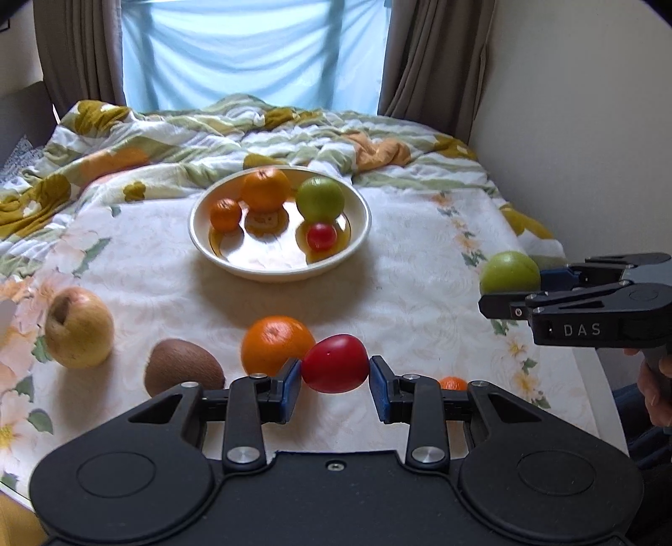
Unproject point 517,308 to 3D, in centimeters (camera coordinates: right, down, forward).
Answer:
(11.2, 1.0, 17.1)

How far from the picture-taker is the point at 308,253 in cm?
31.6

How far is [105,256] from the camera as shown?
29.5 cm

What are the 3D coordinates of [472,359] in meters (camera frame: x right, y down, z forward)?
(0.124, 0.060, 0.261)

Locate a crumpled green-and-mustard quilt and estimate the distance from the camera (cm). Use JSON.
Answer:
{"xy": [261, 126], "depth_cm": 97.8}

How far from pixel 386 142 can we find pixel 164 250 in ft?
2.627

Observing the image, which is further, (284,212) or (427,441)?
(284,212)

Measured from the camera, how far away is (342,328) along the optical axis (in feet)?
0.885

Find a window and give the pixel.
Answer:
[252, 46]

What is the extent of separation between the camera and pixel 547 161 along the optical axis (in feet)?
2.495

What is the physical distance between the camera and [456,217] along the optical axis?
0.407 meters

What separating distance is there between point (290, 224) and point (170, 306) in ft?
0.523

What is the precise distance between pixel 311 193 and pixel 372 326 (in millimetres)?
153

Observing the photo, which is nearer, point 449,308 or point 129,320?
point 129,320

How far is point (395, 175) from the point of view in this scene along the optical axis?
83.6cm

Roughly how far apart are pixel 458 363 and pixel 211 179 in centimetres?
69.6

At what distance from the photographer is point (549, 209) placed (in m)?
0.785

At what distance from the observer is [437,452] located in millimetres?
62

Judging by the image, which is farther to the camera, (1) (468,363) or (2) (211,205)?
(2) (211,205)
